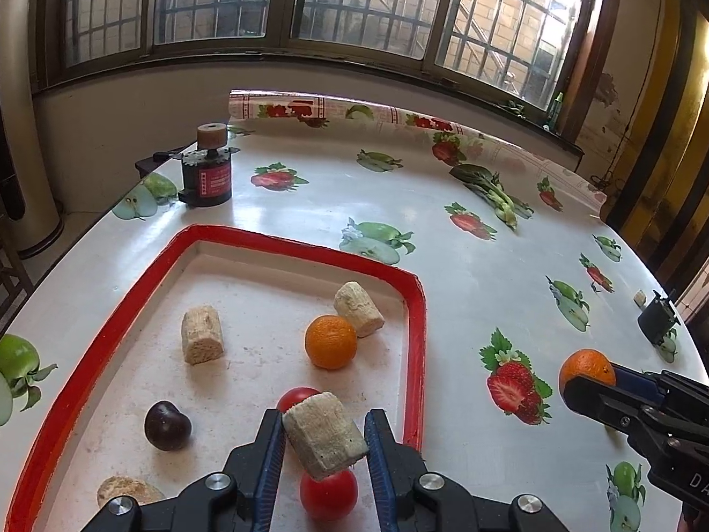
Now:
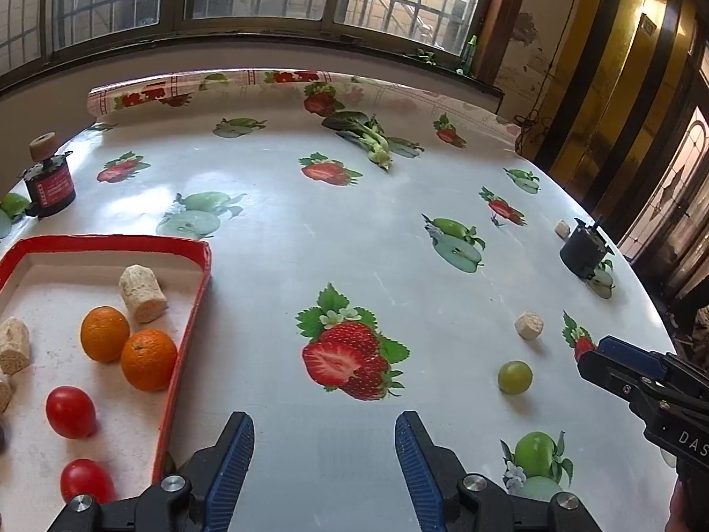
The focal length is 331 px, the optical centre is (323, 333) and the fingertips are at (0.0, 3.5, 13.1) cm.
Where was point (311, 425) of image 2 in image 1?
[498, 442]
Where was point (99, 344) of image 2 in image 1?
[337, 351]
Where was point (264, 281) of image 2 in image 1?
[448, 317]
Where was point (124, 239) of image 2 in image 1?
[326, 253]
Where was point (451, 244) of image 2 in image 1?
[568, 305]
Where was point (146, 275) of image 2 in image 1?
[365, 294]
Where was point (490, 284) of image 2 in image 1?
[595, 342]
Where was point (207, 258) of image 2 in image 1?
[421, 290]
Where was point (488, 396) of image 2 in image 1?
[598, 431]
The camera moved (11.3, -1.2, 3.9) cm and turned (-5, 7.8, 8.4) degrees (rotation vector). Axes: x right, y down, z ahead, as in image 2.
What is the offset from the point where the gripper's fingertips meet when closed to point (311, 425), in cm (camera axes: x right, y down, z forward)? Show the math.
In image 1: (498, 442)
Lens distortion: too large to triangulate
Estimated depth ≈ 18.8 cm
Right of the camera ≈ -0.7 cm
Down from the camera ≈ 5.4 cm
Offset = (right, down, depth) - fingertips = (-0.7, 5.4, 18.8) - (0.0, 3.5, 13.1) = (-0.7, 1.9, 5.7) cm
Between the fingers? no
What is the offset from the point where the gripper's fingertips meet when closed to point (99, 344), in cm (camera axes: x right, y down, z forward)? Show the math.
In image 1: (337, 351)
Lens distortion: too large to triangulate
Estimated depth ≈ 16.5 cm
Right of the camera ≈ -13.4 cm
Down from the camera ≈ 0.6 cm
Offset = (right, down, depth) - fingertips = (-13.4, 0.6, 16.5) - (0.0, 3.5, 13.1) = (-13.4, -2.9, 3.4) cm
Between the fingers? no
